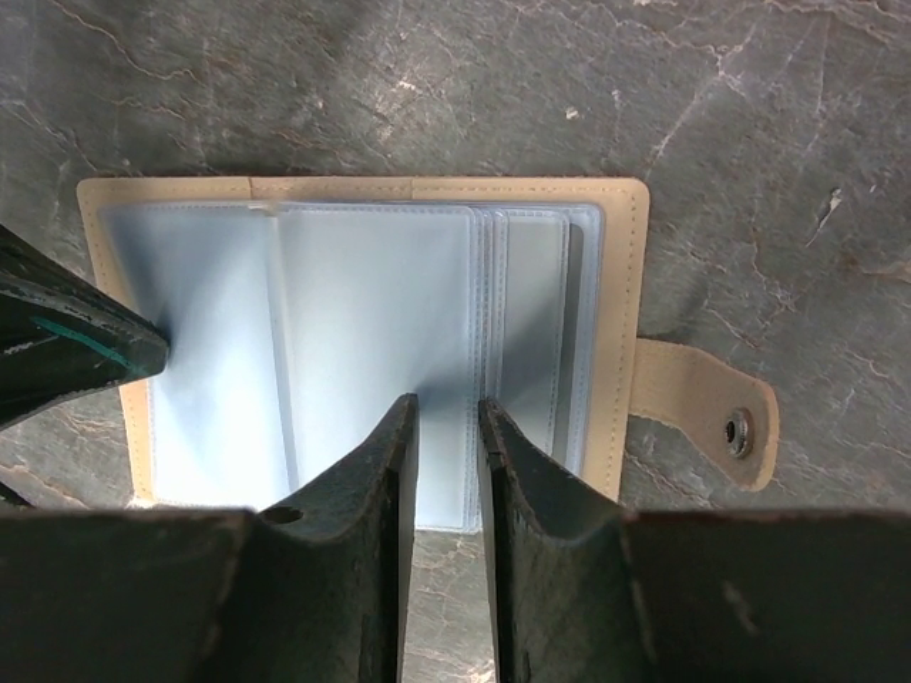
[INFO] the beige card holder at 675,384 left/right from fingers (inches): right: 2
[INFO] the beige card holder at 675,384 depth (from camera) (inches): 6
